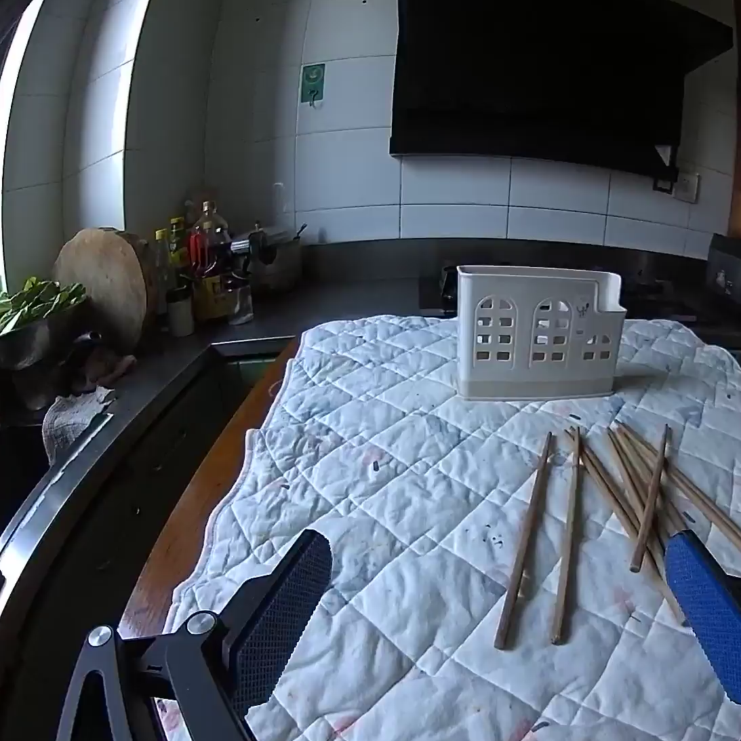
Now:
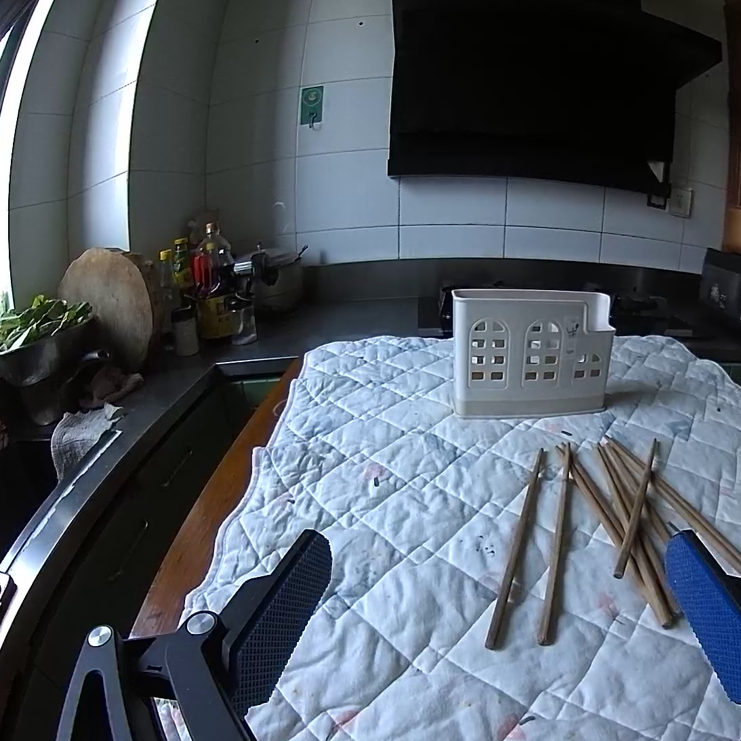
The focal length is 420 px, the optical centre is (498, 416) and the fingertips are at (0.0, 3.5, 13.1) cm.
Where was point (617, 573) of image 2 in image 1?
[634, 567]
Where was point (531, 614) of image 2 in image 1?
[542, 610]
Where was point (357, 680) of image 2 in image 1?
[356, 682]
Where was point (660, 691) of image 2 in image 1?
[680, 693]
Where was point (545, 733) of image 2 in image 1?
out of view
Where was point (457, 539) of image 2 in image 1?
[463, 529]
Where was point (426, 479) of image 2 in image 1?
[429, 464]
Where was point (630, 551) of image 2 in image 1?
[646, 543]
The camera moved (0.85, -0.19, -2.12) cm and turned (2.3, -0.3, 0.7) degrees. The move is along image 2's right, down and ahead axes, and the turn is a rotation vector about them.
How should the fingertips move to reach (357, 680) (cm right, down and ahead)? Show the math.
In image 1: (356, 682)
Lens distortion: large, but it has little effect on this depth
With the camera's turn undone = (356, 682) rotated by (-2.3, 0.3, -0.7) degrees = (358, 708)
Parallax in y = 708 - 680 = 28 px
Pixels from centre = 708 - 416 = 292 px
Depth = (focal length * move down - pixels from centre * move ahead) / parallax = (420 * (-0.19) - 292 * (-2.12)) / 28 = (-79.8 - (-619.04)) / 28 = 539.24 / 28 = 19.3 cm
Right of the camera ~ -7.9 cm
Down from the camera ~ 14.9 cm
Offset = (right, down, depth) - fingertips = (-7.9, 14.9, 19.3) - (0.0, 3.5, 13.1) = (-7.9, 11.4, 6.2) cm
Would closing now pinch that exact spot? no
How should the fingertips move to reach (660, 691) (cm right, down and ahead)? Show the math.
In image 1: (680, 693)
Lens distortion: too large to triangulate
Depth ~ 19.5 cm
Right of the camera ~ 9.6 cm
Down from the camera ~ 16.2 cm
Offset = (right, down, depth) - fingertips = (9.6, 16.2, 19.5) - (0.0, 3.5, 13.1) = (9.6, 12.7, 6.4) cm
Would closing now pinch that exact spot? no
